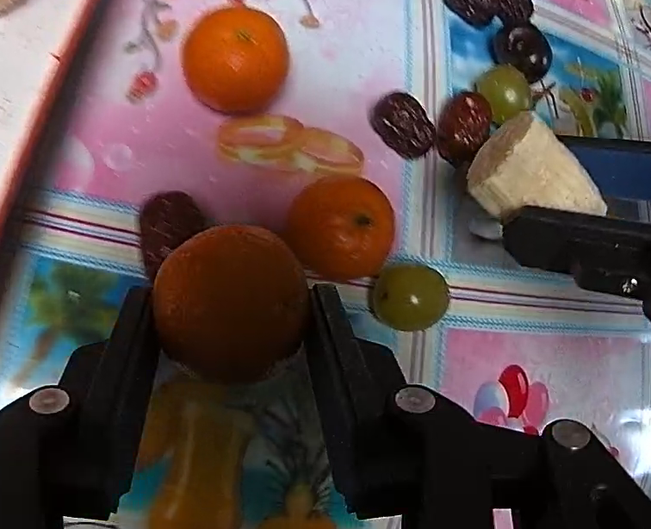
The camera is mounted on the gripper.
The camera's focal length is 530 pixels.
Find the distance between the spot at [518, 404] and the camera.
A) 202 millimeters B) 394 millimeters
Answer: A
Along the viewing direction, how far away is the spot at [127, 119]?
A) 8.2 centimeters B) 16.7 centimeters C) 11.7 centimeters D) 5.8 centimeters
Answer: B
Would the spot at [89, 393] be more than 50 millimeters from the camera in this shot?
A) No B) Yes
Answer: B
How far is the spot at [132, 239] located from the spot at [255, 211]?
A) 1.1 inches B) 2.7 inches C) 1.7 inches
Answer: C
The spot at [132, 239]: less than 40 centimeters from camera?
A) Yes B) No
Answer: A
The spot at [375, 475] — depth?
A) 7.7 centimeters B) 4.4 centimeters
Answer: A
